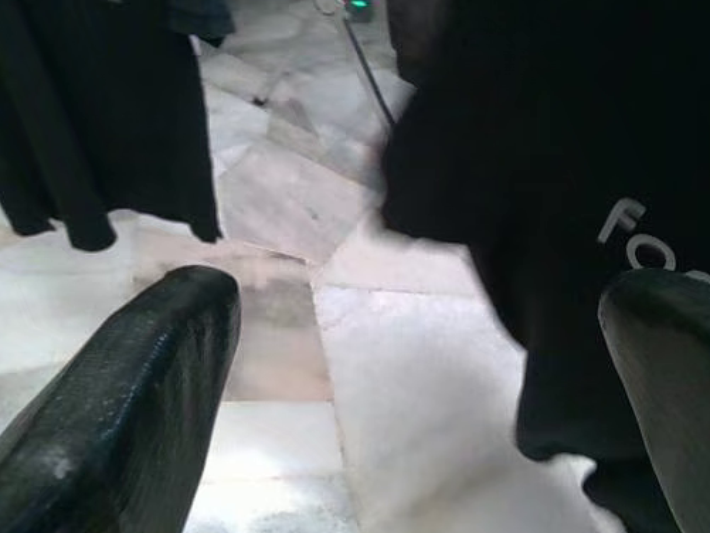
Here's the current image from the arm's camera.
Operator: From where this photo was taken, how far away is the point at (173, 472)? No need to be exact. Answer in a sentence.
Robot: It's roughly 71 millimetres from the lens.
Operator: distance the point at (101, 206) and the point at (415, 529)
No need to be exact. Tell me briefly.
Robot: About 605 millimetres, straight-line.
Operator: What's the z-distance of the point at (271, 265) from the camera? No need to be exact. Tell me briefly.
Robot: About 1038 millimetres from the camera.
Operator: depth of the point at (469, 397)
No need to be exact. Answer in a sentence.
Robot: It's roughly 880 millimetres from the lens.
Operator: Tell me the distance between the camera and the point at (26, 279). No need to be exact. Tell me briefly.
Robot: Roughly 1007 millimetres.
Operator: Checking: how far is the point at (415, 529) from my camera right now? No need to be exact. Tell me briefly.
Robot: 759 millimetres.
